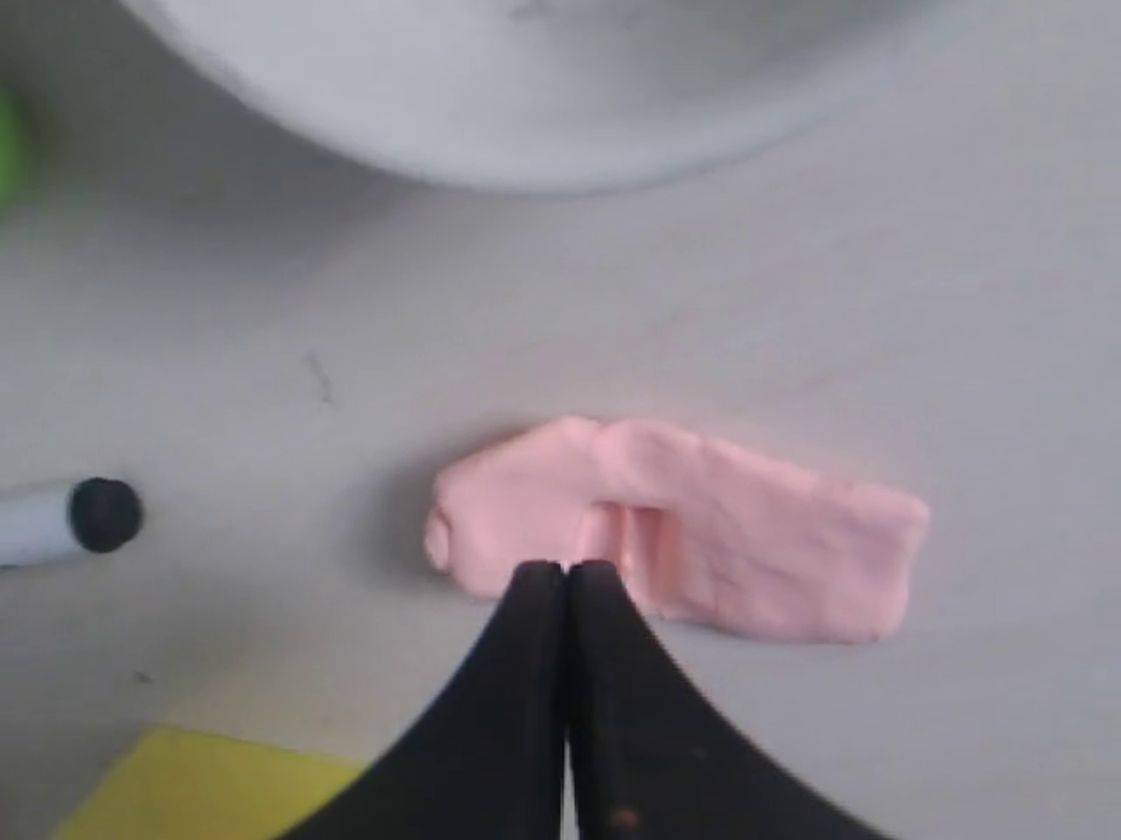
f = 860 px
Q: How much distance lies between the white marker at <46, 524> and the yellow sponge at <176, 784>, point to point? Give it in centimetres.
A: The distance is about 6.1cm.
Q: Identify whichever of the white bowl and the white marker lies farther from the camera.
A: The white marker, by depth.
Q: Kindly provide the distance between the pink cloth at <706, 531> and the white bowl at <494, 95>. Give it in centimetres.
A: About 8.5cm, straight-line.
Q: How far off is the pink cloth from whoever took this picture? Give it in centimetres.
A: Looks like 15.4cm.
